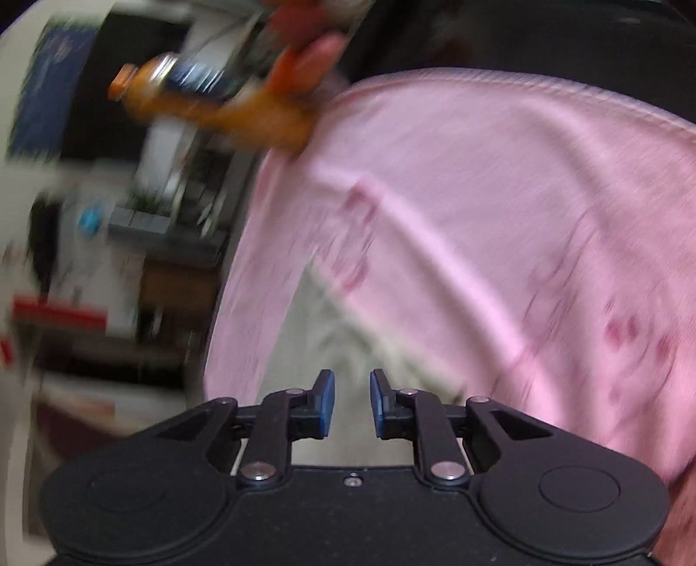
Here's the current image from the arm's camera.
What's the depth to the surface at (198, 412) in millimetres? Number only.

81

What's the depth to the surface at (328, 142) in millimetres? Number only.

365

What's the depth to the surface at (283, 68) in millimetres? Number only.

373

